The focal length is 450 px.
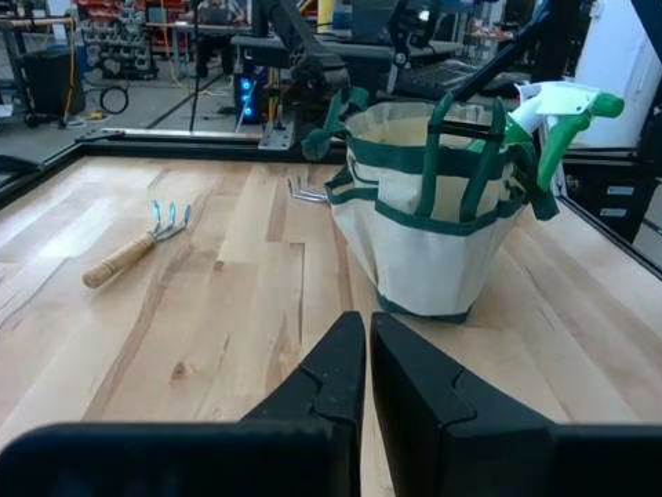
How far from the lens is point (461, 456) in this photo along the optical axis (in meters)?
0.054

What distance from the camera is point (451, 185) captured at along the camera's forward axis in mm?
317

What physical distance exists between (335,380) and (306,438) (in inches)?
1.41

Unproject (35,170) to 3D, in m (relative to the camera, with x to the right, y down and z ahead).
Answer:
(-0.398, -0.105, 0.592)

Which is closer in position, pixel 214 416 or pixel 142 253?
pixel 214 416

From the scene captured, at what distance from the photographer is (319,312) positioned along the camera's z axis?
0.393m

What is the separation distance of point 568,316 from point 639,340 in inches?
2.22

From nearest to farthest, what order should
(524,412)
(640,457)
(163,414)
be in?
(640,457) < (524,412) < (163,414)

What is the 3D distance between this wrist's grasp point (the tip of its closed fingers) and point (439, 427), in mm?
50

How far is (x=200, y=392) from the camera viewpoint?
309mm

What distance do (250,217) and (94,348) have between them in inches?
9.36

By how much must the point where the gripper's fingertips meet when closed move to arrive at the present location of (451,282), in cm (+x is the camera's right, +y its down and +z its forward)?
(8.4, 0.6, 23.7)

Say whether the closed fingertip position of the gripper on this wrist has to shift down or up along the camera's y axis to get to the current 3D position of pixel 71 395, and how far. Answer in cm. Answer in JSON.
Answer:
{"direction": "down", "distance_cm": 8.1}

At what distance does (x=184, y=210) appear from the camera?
21.11 inches

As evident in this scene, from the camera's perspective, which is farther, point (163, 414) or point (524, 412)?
point (163, 414)

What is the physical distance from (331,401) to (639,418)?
343 millimetres

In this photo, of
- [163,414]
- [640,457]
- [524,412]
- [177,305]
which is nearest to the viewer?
[640,457]

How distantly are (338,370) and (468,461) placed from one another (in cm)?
2.7

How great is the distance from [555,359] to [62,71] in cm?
365.7

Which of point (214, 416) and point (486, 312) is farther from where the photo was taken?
point (486, 312)

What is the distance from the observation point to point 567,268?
0.472 m

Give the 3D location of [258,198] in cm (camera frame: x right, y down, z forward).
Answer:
(-9.3, -6.4, 57.1)

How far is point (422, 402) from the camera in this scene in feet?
0.217

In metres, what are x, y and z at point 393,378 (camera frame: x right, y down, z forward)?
(0.012, 0.024, 0.082)

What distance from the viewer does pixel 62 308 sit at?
0.375m

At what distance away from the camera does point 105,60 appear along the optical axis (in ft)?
11.662

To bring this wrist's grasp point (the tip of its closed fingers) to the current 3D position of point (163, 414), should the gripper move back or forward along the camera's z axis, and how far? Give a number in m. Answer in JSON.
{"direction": "forward", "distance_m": 0.179}
